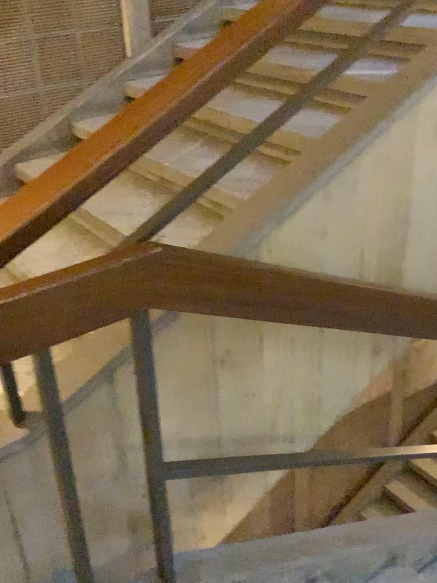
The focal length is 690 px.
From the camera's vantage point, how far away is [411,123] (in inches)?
70.8

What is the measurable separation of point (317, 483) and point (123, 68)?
2.27 metres

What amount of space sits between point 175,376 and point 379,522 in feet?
3.03

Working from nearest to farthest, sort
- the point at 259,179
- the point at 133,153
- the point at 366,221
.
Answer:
the point at 133,153
the point at 366,221
the point at 259,179

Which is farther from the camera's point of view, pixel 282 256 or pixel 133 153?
pixel 282 256

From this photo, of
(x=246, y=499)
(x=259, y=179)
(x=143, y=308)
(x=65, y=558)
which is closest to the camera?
(x=143, y=308)

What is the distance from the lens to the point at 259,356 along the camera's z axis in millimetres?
1771

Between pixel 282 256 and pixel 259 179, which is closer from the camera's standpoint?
pixel 282 256

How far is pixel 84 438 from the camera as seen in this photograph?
1527 mm

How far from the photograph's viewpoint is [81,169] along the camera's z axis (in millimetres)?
1316

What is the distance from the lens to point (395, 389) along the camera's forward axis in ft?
6.91

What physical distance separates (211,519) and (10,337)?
1.00 metres

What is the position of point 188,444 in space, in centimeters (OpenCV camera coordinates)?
(-8, 38, 172)

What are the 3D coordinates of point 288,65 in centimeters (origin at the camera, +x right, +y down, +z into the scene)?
(31, -100, 303)

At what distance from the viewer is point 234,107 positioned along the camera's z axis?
292cm

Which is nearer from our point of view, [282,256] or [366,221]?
[282,256]

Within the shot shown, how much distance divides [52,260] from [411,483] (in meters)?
1.61

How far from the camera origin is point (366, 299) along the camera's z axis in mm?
1611

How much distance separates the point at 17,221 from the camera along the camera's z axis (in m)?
1.28

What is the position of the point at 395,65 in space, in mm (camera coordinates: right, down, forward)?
(679, -865, 2629)

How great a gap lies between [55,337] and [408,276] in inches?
46.8

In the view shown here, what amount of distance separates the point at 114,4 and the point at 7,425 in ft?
9.01

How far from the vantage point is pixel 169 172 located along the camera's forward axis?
2953 millimetres
